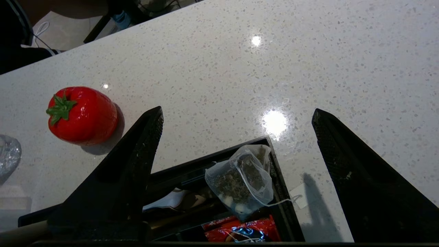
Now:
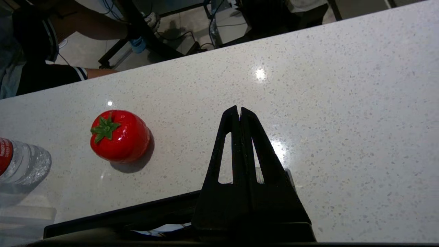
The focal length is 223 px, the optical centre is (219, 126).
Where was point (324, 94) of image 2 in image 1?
[308, 47]
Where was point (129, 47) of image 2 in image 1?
[114, 24]
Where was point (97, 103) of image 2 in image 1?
[62, 82]
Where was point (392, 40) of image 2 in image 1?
out of view
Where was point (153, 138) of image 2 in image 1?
[122, 114]
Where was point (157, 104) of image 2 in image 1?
[124, 77]
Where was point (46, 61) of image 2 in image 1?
[21, 45]
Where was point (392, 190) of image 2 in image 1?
[387, 151]
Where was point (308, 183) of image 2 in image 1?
[292, 150]
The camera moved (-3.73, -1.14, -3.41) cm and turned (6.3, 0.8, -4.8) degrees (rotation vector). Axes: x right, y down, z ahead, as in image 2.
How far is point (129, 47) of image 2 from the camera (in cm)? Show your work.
Same point in image 1: (114, 24)
Lens distortion: small
Corrected for the turn = (114, 24) rotated by (-6.3, -0.8, 4.8) degrees = (123, 44)
Shift in x = 123 - 129 = -6 px, too small to triangulate
Depth by eye: about 156.9 cm
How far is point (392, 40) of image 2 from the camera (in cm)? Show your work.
Same point in image 1: out of view, so can't triangulate
Depth by eye: about 29.4 cm
